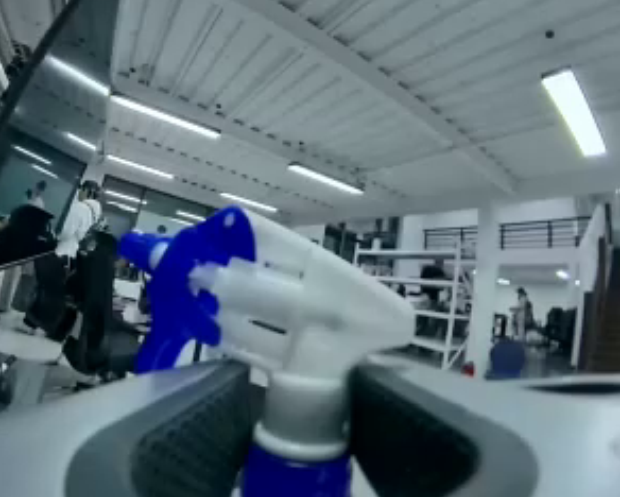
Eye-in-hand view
Tell me how far into the scene pixel [209, 196] sits, measured from the camera. Give it in meters.
Around 3.71 m.
How far into the scene is pixel [406, 226], counting from the camera, in meters?
Around 3.52 m.
How far do you reckon pixel [209, 196] is from pixel [153, 41], in meters?
Around 1.96 m.
In three-dimensional space, how far apart are pixel [434, 7] and pixel [546, 143], in meters?
Around 1.77 m.
Estimate how far from the lens pixel [153, 41] is. Give it in meters.
Around 2.02 m.
dist pixel [177, 49] to pixel [406, 226], in meters?
Around 2.87 m.
Give the depth of pixel [177, 49] relative to the camera. Give it in meters.
Around 2.07 m.
Can you tell how far pixel [546, 143] is from the camera, in meters?
Around 2.45 m.
